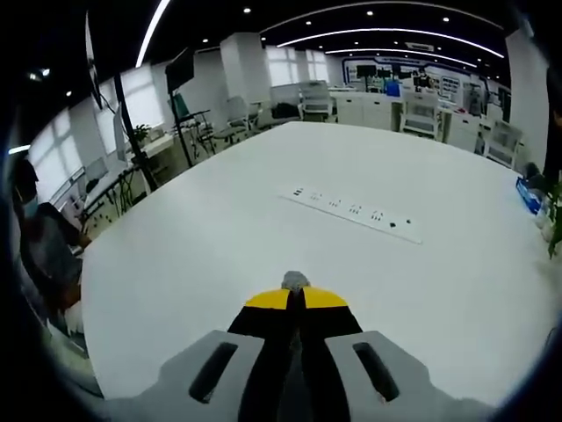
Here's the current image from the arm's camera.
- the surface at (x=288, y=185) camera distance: 43.4 cm
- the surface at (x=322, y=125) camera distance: 86.2 cm
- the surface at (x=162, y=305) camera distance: 21.0 cm
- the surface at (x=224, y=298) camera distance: 22.2 cm
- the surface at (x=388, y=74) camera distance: 370.0 cm
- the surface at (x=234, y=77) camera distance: 341.9 cm
